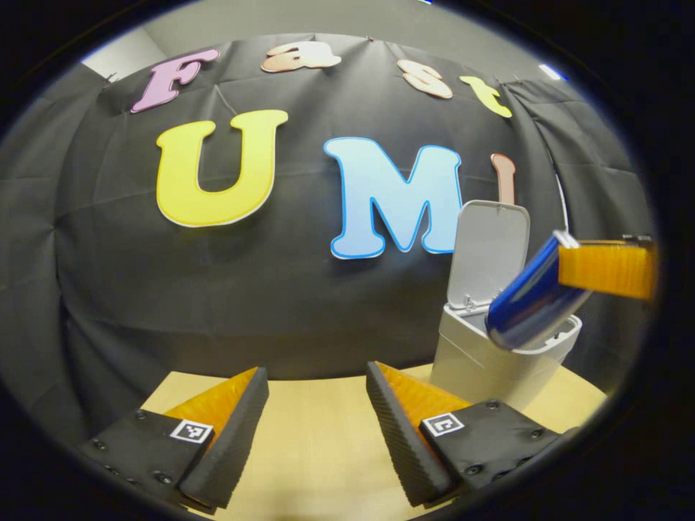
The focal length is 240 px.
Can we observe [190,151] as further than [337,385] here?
No

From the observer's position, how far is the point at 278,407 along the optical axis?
411mm

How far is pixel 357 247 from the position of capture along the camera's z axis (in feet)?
1.604

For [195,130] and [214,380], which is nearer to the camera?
[195,130]

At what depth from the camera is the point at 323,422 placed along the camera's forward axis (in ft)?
1.236

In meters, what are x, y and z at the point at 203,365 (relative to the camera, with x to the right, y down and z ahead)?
(-0.374, 0.322, 0.467)

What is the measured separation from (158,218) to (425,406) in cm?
59.4

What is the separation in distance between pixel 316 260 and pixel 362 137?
13.42 inches

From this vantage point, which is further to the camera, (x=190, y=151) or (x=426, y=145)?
(x=426, y=145)

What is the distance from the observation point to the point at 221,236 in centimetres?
43.8

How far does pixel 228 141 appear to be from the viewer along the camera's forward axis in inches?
16.12

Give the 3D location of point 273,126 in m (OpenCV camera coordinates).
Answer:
(-0.152, -0.349, 0.423)

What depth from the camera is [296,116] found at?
433 millimetres

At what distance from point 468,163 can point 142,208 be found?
84.5 centimetres

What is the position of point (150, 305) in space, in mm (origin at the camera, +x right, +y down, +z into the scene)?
(-490, 128, 414)

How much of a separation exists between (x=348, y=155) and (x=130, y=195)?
552 mm

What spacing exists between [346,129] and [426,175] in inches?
8.73

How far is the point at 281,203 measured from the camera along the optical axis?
0.456 metres

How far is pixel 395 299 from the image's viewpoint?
1.709ft

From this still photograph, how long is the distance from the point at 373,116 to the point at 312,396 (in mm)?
786

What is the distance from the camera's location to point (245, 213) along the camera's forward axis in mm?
435
